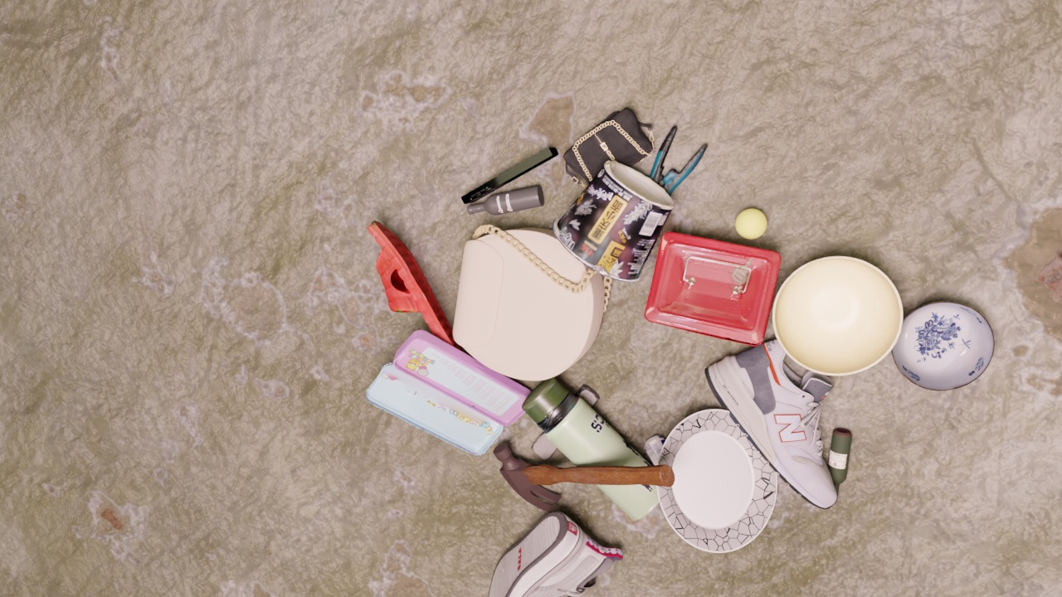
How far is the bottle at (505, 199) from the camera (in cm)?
109.2
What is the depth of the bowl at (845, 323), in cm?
96.9
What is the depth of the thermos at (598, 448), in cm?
108.9
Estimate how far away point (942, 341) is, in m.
0.931
